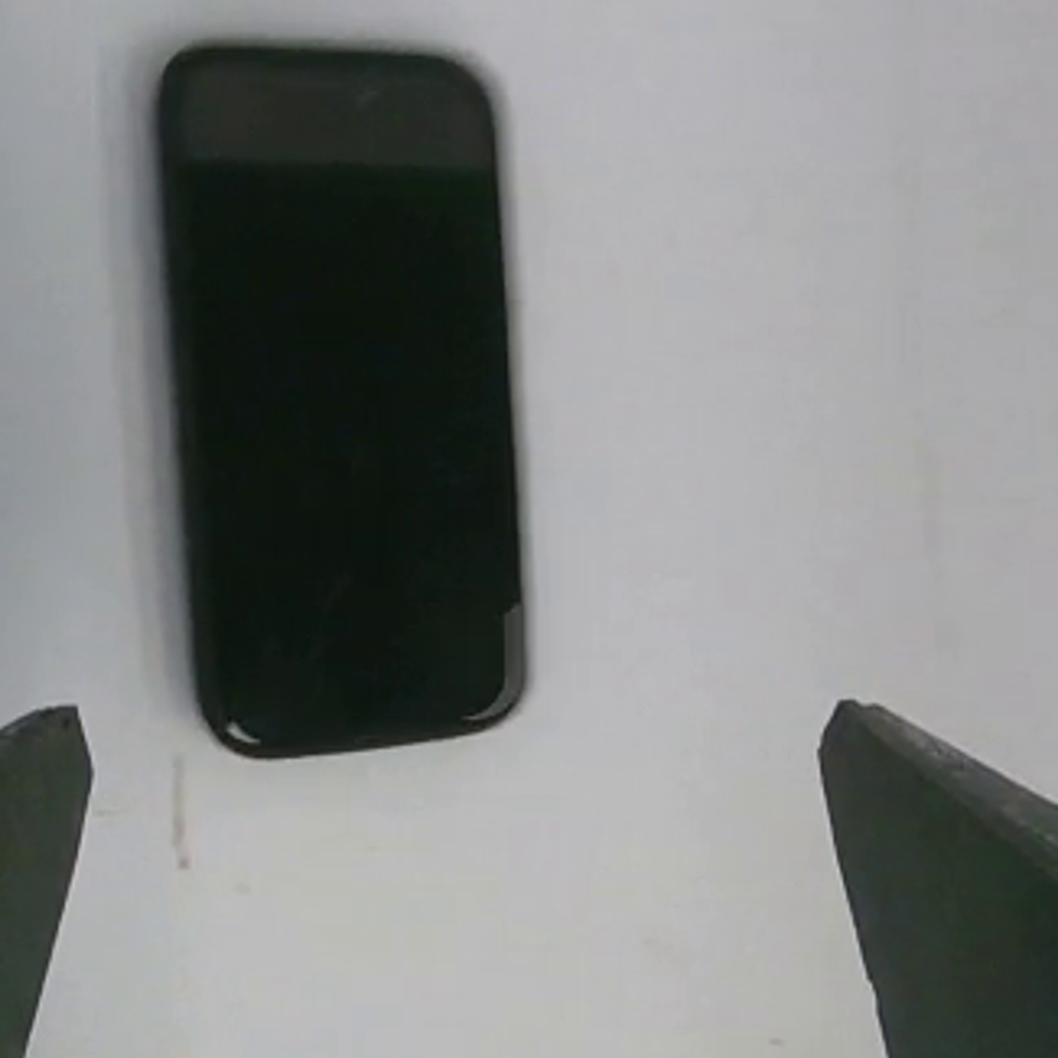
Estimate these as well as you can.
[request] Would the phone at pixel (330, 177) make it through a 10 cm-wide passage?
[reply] yes
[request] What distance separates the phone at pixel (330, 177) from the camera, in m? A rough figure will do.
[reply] 0.27 m
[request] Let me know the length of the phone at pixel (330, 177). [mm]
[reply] 151 mm
